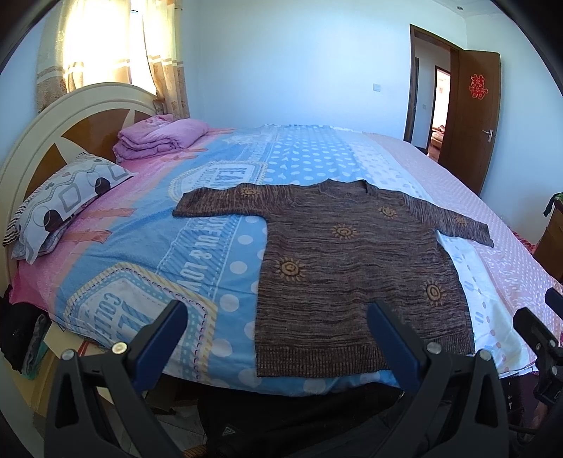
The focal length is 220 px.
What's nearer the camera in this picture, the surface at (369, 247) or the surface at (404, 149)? The surface at (369, 247) and the surface at (404, 149) differ in depth, and the closer of them is the surface at (369, 247).
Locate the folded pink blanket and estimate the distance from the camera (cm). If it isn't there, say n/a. (158, 139), 93 centimeters
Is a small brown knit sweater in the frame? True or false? true
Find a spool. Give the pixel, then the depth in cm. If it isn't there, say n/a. n/a
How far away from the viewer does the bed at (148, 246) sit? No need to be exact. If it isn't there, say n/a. The range from the camera to the bed at (148, 246) is 39 centimeters.
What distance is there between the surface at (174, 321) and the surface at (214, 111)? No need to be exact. The direct distance between the surface at (174, 321) and the surface at (214, 111) works out to 254 centimeters.
